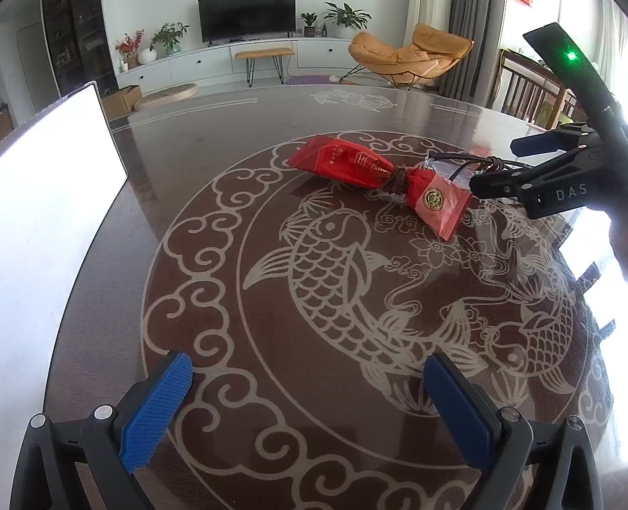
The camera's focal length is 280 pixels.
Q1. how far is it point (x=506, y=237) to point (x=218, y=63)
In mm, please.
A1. 2681 mm

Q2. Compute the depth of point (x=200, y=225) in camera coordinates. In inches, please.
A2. 6.4 in

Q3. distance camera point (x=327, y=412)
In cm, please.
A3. 9.7 cm

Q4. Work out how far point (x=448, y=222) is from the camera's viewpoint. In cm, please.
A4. 16.0 cm

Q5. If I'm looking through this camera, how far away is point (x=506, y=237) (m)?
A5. 0.168 m

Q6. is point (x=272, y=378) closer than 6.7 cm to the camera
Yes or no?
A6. No

